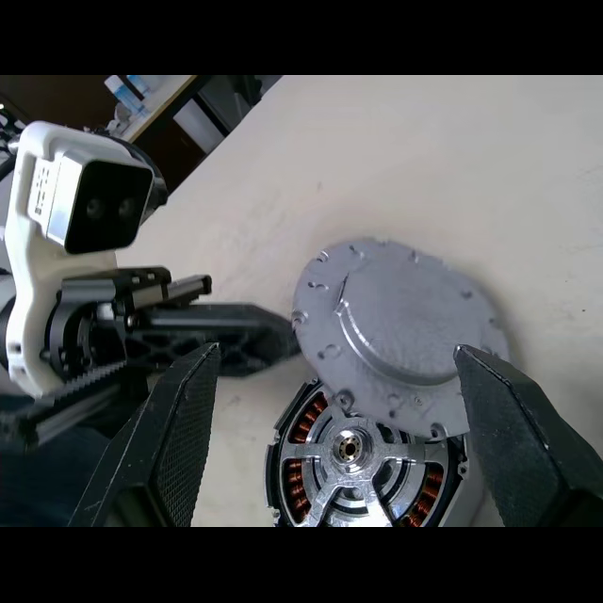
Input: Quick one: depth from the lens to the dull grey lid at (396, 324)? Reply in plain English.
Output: In this image, the depth of the dull grey lid at (396, 324) is roughly 13.6 centimeters.
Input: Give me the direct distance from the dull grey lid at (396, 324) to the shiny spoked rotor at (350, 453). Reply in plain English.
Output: The real-world distance between the dull grey lid at (396, 324) and the shiny spoked rotor at (350, 453) is approximately 5.6 centimeters.
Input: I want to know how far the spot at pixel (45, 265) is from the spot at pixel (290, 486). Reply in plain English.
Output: The spot at pixel (290, 486) lies at a distance from the spot at pixel (45, 265) of about 13.4 centimeters.
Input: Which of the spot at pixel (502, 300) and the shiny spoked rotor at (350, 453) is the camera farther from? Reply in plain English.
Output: Of the spot at pixel (502, 300) and the shiny spoked rotor at (350, 453), the one with the larger depth is the spot at pixel (502, 300).
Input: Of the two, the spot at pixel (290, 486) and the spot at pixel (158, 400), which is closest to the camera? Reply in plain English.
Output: From the camera's viewpoint, the closer of the spot at pixel (290, 486) and the spot at pixel (158, 400) is the spot at pixel (158, 400).
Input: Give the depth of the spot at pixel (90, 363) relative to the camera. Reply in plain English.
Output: From the lens, the spot at pixel (90, 363) is about 14.5 centimeters away.
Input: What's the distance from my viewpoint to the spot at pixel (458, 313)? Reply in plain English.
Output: The spot at pixel (458, 313) appears at a camera distance of 14.7 centimeters.
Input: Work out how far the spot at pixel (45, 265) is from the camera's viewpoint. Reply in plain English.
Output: The spot at pixel (45, 265) sits 14.4 centimeters from the camera.
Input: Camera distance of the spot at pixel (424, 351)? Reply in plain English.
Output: The spot at pixel (424, 351) lies at roughly 13.1 centimeters from the camera.
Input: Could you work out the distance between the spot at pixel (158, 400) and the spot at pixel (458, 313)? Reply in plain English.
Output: Straight-line distance, the spot at pixel (158, 400) to the spot at pixel (458, 313): 11.7 centimeters.
